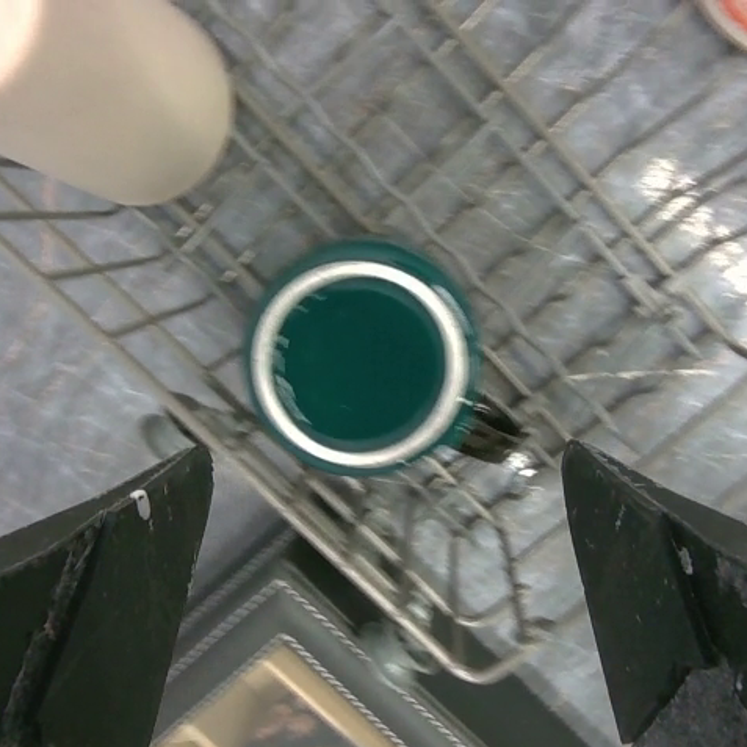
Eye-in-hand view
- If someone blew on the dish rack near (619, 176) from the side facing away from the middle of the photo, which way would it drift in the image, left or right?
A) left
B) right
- A) left
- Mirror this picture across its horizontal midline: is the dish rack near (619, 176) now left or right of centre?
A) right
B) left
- A) right
